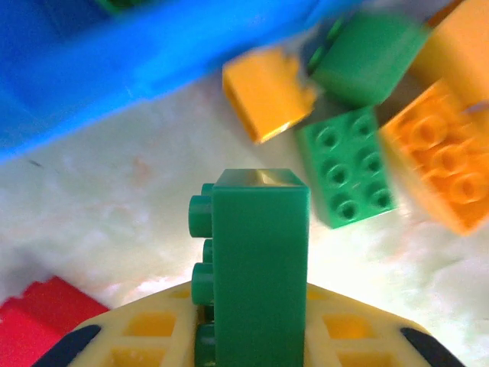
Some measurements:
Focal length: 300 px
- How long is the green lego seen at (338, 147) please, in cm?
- Somewhere around 4.6cm.
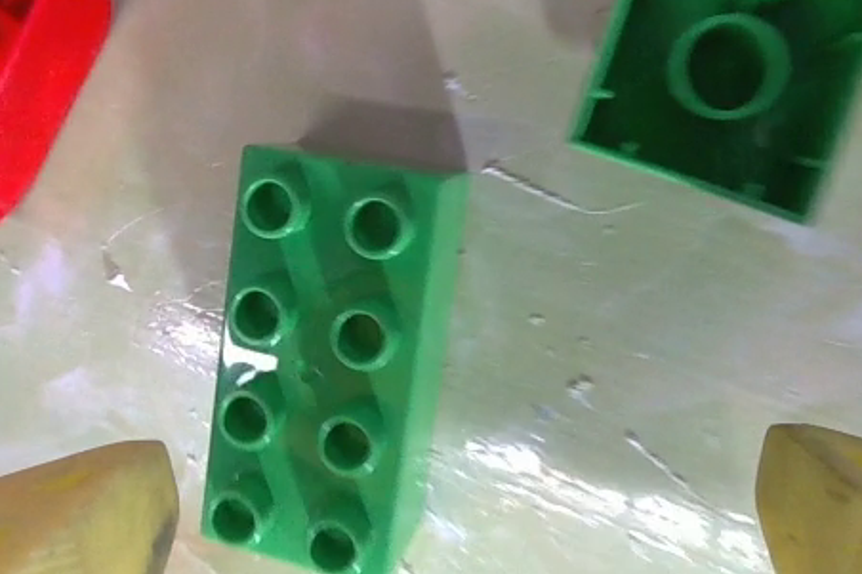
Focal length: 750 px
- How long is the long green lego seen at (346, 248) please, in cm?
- Somewhere around 6.1cm.
